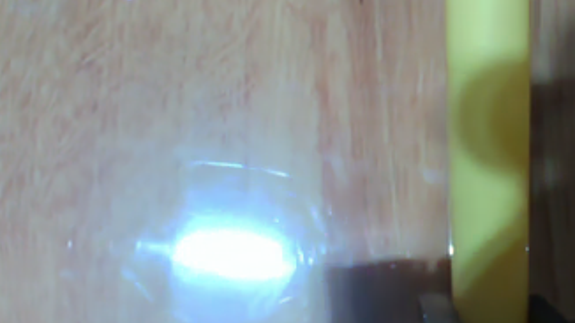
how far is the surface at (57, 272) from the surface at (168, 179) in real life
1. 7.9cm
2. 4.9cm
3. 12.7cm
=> 2. 4.9cm
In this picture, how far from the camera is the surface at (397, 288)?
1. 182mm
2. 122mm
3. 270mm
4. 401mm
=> 3. 270mm
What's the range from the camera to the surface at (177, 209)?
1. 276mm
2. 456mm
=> 1. 276mm
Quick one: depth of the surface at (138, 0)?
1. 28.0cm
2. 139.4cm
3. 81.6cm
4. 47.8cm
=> 1. 28.0cm
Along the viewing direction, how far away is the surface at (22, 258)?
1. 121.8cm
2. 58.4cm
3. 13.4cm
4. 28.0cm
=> 4. 28.0cm
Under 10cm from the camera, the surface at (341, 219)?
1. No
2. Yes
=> 1. No
